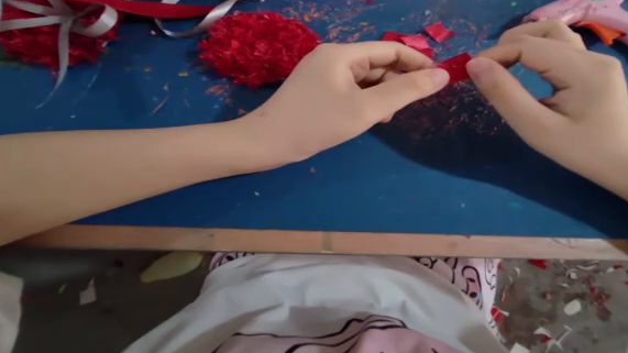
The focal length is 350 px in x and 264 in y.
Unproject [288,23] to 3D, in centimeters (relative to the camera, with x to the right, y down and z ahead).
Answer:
(-2.1, -16.1, 25.4)

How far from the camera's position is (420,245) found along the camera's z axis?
0.774 ft

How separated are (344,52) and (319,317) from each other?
29.5 centimetres

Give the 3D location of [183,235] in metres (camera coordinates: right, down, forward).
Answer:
(-0.079, 0.044, 0.246)

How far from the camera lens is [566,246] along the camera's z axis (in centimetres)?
23.2

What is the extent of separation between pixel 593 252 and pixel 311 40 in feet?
0.928

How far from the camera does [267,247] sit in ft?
0.787

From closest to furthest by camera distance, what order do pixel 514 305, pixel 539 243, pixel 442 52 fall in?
1. pixel 539 243
2. pixel 442 52
3. pixel 514 305

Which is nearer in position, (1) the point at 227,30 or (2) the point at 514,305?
(1) the point at 227,30

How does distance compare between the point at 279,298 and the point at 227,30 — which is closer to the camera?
the point at 227,30

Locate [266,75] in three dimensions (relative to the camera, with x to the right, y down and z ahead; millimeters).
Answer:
(-35, -100, 249)

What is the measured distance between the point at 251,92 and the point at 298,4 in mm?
121

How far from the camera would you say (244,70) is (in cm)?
24.8

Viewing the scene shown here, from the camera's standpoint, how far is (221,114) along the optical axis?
25.7 cm

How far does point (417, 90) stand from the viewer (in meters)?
0.167

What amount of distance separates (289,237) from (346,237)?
0.036 meters

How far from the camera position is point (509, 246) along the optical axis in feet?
0.766

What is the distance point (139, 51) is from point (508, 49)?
26.8 centimetres

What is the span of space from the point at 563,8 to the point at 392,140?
217mm

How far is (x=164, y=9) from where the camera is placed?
265 millimetres

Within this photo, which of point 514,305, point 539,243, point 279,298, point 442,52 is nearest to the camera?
point 539,243

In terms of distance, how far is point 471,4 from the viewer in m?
0.269
